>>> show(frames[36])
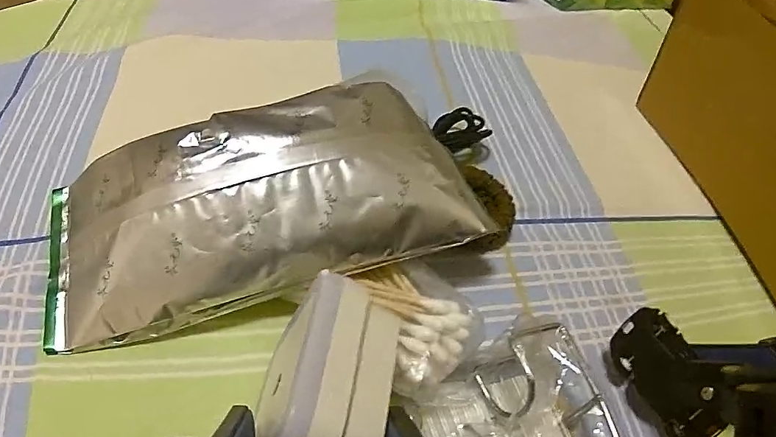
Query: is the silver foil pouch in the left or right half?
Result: left
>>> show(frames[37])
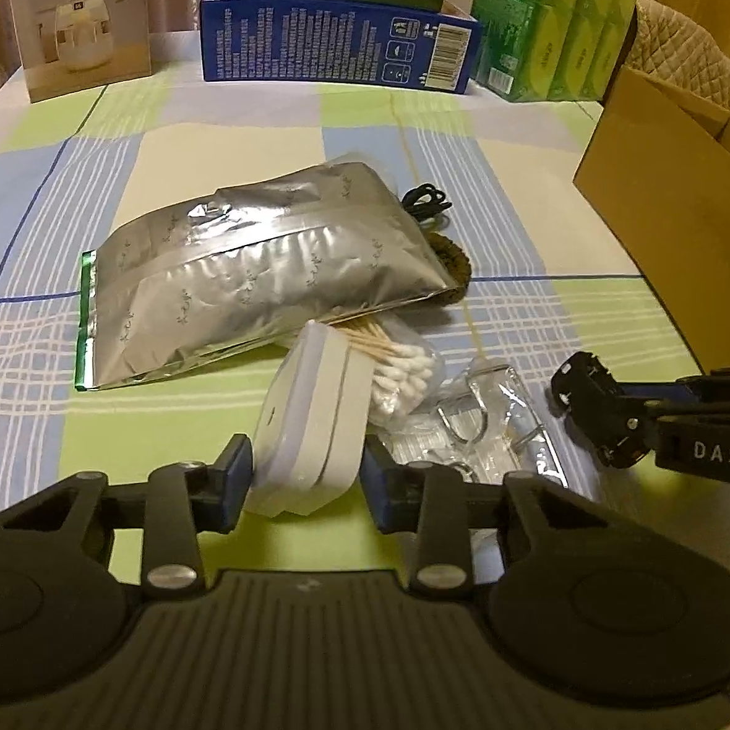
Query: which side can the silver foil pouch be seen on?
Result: left
